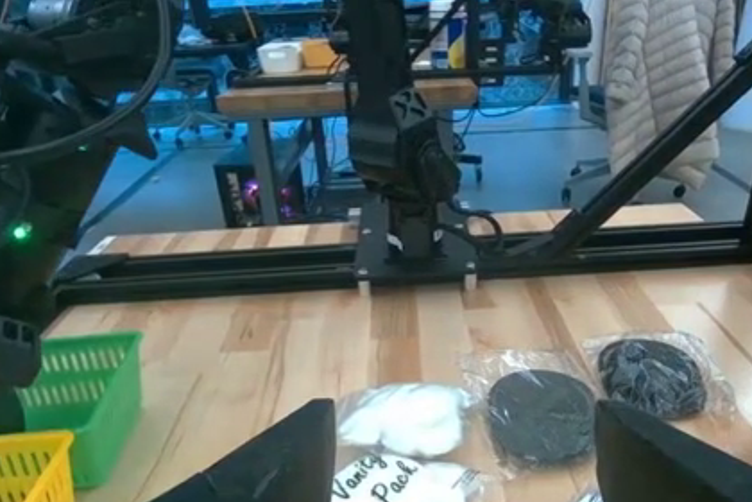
Q: what's the side-to-side gap from the fingers to the white label located at (384, 488)
Reply in plain English.
A: Maybe 32 millimeters to the left.
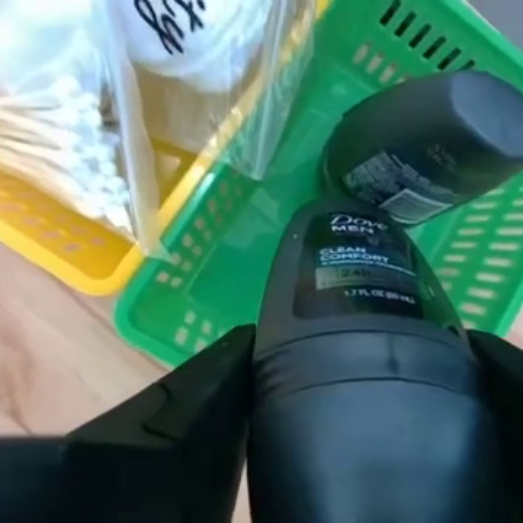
Q: what's the side-to-side gap from the fingers to the green tray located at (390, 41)
Reply in plain English.
A: Maybe 20 millimeters to the right.
